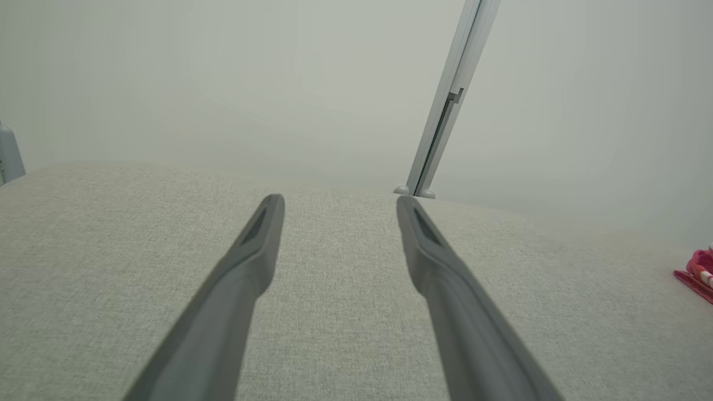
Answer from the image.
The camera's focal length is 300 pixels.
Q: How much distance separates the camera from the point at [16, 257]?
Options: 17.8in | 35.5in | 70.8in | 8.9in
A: 8.9in
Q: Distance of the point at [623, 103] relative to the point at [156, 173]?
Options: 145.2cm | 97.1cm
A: 97.1cm
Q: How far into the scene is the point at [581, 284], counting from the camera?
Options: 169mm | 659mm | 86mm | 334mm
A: 334mm
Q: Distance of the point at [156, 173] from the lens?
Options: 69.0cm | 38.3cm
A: 38.3cm
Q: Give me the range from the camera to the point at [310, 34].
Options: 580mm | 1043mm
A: 580mm
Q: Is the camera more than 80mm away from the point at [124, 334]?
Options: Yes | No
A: Yes
